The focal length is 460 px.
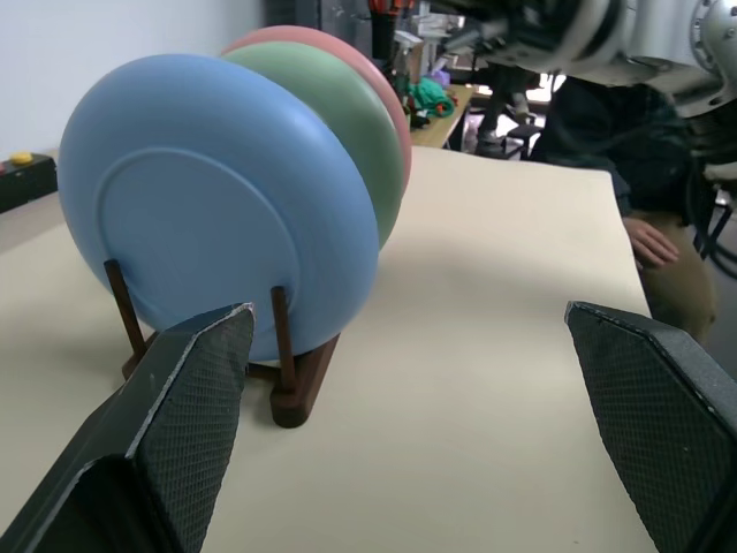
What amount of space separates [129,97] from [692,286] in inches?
39.21

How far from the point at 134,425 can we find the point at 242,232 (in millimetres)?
172

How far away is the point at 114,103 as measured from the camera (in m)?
0.200

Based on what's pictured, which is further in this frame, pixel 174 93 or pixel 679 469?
pixel 174 93

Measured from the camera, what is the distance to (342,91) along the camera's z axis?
0.877 ft

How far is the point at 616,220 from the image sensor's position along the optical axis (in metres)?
0.529

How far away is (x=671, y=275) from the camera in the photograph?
0.869 meters

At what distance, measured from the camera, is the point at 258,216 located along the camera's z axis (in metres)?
0.214

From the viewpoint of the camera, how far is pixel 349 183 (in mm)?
218

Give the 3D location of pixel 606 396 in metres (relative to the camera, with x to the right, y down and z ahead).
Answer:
(0.045, 0.023, 0.086)

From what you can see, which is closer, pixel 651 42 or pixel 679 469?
pixel 679 469

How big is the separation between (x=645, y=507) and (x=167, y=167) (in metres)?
0.213

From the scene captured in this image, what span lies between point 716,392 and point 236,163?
0.188 metres

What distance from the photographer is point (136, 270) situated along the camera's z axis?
0.843ft

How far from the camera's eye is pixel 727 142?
0.966 ft

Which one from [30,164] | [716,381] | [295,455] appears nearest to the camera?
[716,381]

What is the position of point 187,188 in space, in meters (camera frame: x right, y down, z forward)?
(-0.085, -0.043, 0.214)

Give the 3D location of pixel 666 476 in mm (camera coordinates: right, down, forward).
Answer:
(45, 30, 68)

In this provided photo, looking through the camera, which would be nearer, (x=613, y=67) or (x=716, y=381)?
(x=716, y=381)

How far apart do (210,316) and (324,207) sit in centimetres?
13.3

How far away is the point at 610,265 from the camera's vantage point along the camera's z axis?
443 millimetres

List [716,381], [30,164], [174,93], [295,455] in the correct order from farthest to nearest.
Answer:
[30,164] > [295,455] > [174,93] > [716,381]
